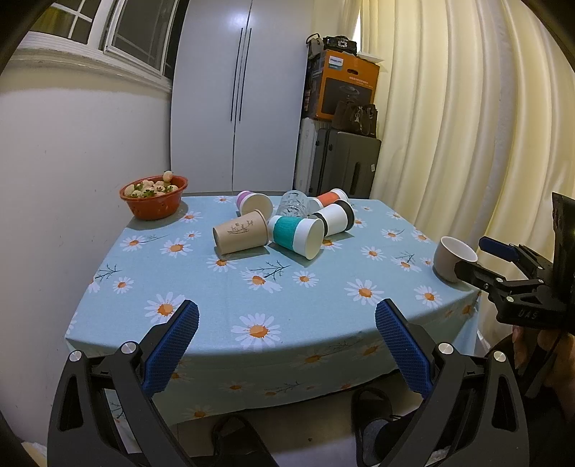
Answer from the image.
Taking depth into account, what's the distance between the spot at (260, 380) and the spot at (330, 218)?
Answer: about 338 mm
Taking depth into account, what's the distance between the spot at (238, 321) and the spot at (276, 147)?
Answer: about 1614 mm
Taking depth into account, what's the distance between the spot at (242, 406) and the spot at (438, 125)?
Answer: about 1366 mm
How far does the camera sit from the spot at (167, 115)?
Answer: about 1302 mm
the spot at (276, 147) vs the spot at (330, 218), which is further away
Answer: the spot at (276, 147)
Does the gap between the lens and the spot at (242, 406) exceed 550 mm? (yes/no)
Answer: no
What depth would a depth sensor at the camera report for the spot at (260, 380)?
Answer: about 276 mm
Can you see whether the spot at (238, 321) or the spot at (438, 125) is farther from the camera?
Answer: the spot at (438, 125)
